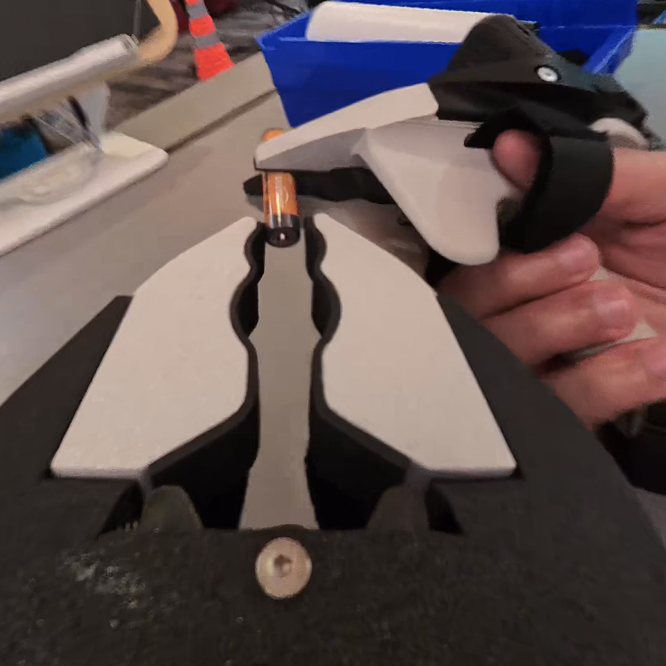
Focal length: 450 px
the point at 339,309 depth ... 0.09 meters
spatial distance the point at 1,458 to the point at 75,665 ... 0.03 meters
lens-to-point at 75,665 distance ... 0.05 meters
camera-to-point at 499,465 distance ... 0.07 meters
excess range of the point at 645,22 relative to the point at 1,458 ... 1.22 meters
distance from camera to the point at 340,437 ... 0.07 meters
